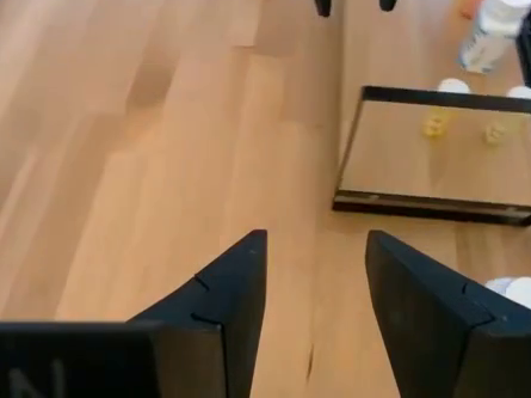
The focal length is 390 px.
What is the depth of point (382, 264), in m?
0.091
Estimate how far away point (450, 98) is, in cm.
24.5
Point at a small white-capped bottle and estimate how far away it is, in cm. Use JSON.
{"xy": [508, 1], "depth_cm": 35.5}
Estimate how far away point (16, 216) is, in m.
0.400
